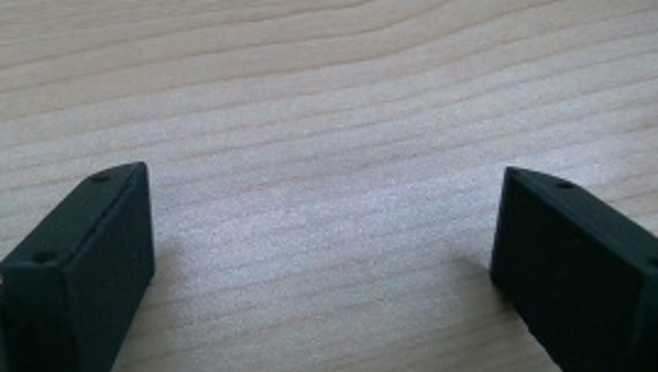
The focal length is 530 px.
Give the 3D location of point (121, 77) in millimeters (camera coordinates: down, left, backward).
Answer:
(-27, 51, -125)

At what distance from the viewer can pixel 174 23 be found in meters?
0.13

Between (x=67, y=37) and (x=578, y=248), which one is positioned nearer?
(x=578, y=248)

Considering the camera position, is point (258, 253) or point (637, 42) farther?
point (637, 42)

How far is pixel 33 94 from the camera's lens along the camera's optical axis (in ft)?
0.39

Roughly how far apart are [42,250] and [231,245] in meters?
0.05

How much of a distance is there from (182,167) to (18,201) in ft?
0.12

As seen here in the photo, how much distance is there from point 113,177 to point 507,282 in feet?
0.24

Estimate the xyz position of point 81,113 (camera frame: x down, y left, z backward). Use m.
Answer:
(-0.017, 0.058, -0.119)

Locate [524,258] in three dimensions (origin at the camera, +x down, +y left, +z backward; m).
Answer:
(0.011, -0.031, -0.088)

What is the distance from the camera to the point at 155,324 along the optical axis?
10.0 centimetres

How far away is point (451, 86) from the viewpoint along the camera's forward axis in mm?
133

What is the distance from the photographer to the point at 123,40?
13.0cm

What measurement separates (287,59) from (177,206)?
47mm

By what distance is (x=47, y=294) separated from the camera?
6.1 centimetres

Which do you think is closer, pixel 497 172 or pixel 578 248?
pixel 578 248

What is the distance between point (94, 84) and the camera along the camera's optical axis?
0.12m

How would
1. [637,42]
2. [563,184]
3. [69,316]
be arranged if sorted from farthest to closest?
1. [637,42]
2. [563,184]
3. [69,316]

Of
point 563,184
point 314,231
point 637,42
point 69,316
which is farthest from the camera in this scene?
point 637,42

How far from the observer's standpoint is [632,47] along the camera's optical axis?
0.475 feet

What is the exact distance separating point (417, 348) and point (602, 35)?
9.9 cm

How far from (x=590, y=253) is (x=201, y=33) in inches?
4.01

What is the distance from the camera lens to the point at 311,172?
118 mm
